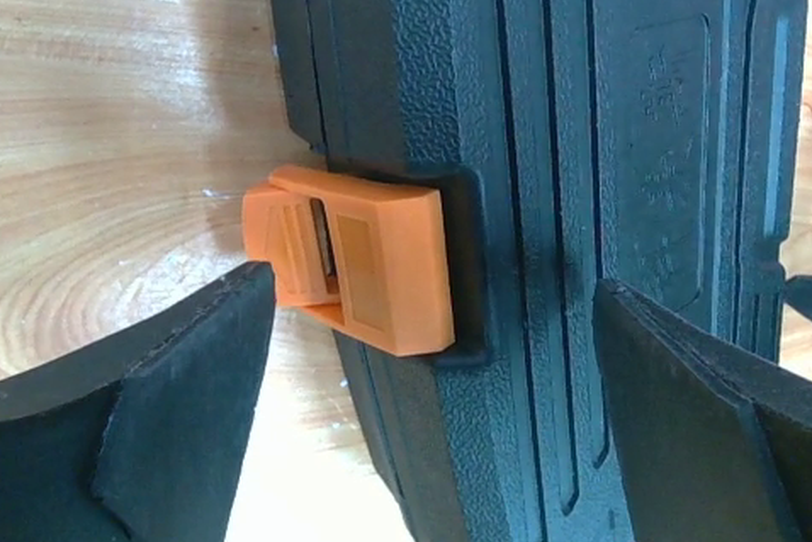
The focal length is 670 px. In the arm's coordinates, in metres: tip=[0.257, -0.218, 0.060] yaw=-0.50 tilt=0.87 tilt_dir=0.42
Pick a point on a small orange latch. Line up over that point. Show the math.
Small orange latch: at (364, 259)
Spot straight below the gripper: (430, 285)
Offset right in the picture ≈ -0.017 m
Offset up in the picture ≈ 0.009 m
Picture right, in the arm's axes = (cos(yaw), sin(yaw)) = (cos(-0.50), sin(-0.50)) = (0.878, -0.479)
Picture up, in the arm's axes = (-sin(yaw), cos(yaw)) = (0.479, 0.878)
Move = offset right × picture right + offset up × picture up = -0.017 × (0.878, -0.479) + 0.009 × (0.479, 0.878) = (-0.011, 0.016) m
Goal = tip + move = (0.257, -0.218) + (-0.011, 0.016) = (0.246, -0.202) m
Length of the move = √((-0.011)² + 0.016²) = 0.019 m
Already lined up (within 0.02 m)? 0.019 < 0.02, so yes
